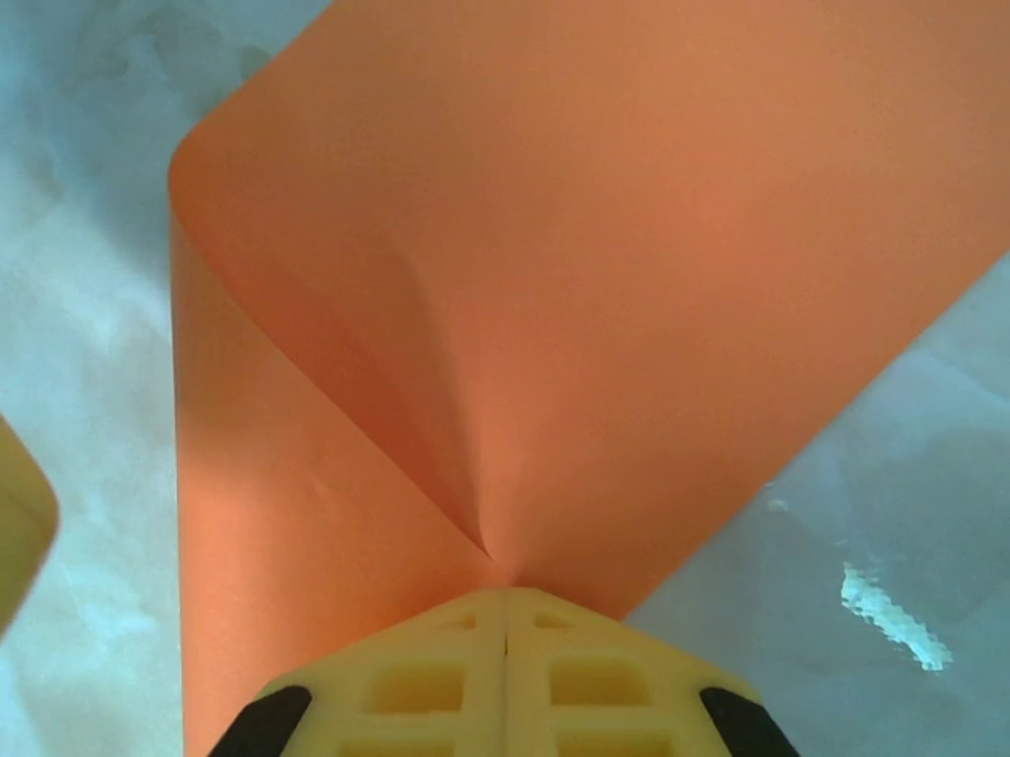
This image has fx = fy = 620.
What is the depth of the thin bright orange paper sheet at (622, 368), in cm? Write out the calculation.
Real size ≈ 10.9 cm
Endpoints: (177, 380), (887, 361)
Size in the image = √((887 - 177)² + (380 - 361)²) = 710 px
Distance = focal length · real size / size in the image = 620 · 10.9 / 710 = 9.5 cm
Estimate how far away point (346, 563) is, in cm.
10.0
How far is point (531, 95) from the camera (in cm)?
9.0
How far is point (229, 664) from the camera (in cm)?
10.5
